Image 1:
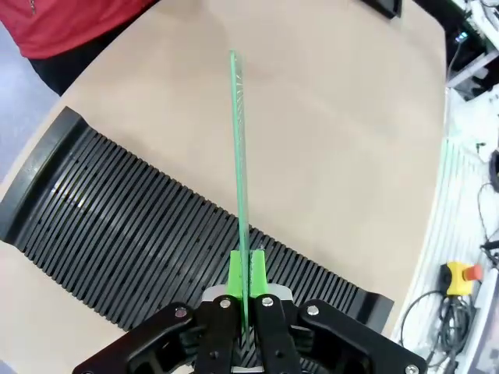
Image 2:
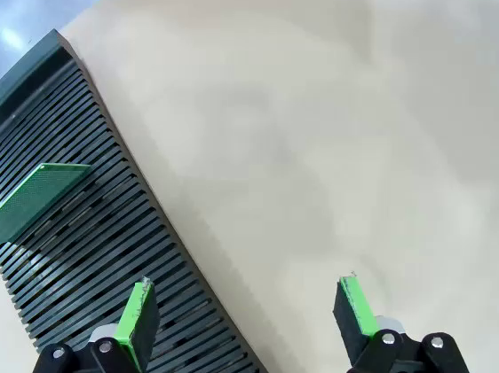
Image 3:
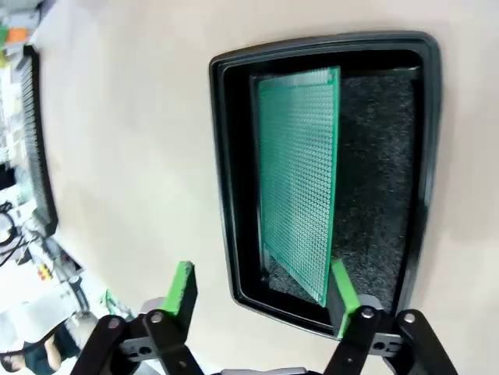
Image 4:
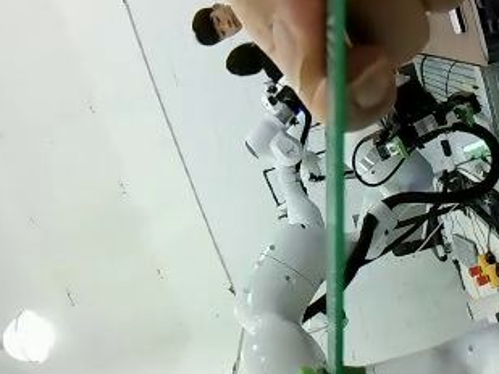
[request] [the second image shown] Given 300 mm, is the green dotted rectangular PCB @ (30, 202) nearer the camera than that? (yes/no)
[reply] Yes
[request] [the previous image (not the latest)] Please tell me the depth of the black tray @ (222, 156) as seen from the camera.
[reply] Roughly 187 mm.
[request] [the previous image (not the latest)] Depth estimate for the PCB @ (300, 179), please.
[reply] Estimated at 166 mm.
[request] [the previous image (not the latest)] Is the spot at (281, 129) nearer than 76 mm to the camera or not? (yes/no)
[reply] No
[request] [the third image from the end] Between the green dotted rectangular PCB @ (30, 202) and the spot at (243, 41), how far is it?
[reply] Looks like 225 mm.
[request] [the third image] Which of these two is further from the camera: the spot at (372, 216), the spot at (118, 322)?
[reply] The spot at (372, 216) lies farther out.
